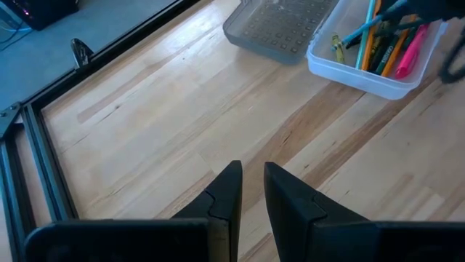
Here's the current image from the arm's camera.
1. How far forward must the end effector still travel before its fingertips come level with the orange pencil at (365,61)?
227 millimeters.
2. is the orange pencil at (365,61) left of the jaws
No.
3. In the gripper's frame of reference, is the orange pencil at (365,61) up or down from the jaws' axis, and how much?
39 millimeters up.
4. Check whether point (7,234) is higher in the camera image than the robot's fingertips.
No.
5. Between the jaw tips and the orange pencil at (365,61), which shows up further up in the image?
The orange pencil at (365,61).
